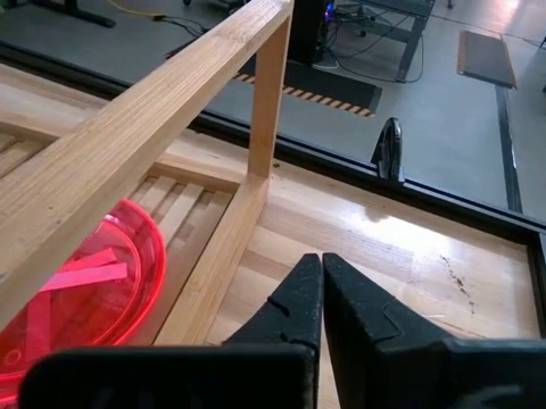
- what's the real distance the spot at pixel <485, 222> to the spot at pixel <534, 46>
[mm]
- 4716 mm.
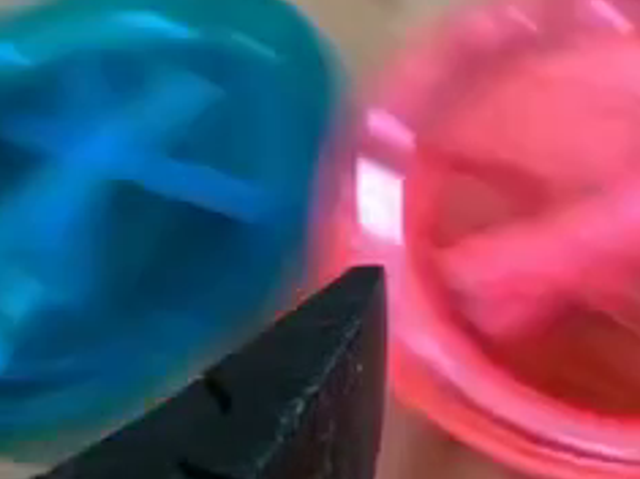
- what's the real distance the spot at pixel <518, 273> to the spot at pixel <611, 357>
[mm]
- 28 mm.
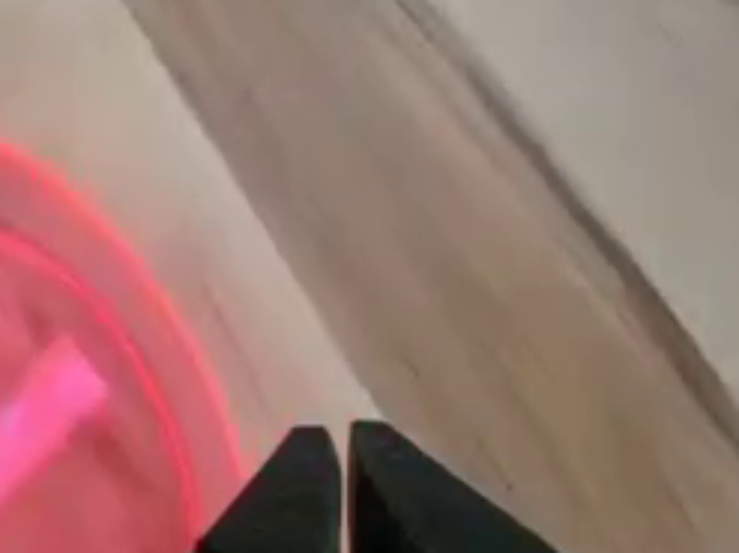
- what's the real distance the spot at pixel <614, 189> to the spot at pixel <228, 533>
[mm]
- 88 mm.
